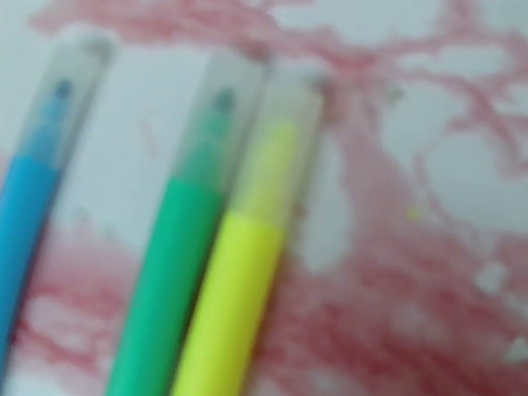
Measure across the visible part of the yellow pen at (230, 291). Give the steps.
Physical size ≈ 1.6 cm
Endpoints: (202, 283), (266, 302)
Size in pixels = √((266 − 202)² + (302 − 283)²) = 67 px
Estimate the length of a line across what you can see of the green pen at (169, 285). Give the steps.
Physical size ≈ 1.5 cm
Endpoints: (138, 276), (196, 294)
Size in pixels = √((196 − 138)² + (294 − 276)²) = 61 px
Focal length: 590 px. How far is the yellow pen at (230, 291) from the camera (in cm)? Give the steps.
Depth = focal length × physical size / size in pixels = 590 × 1.6 / 67 = 14.1 cm
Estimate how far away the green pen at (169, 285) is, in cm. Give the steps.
Depth = focal length × physical size / size in pixels = 590 × 1.5 / 61 = 14.5 cm
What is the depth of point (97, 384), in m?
0.152
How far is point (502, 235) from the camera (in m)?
0.139
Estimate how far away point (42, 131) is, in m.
0.156
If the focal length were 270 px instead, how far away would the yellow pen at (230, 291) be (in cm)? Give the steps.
Depth = focal length × physical size / size in pixels = 270 × 1.6 / 67 = 6.4 cm
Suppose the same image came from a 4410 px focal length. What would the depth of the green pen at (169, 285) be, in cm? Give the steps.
Depth = focal length × physical size / size in pixels = 4410 × 1.5 / 61 = 108.4 cm
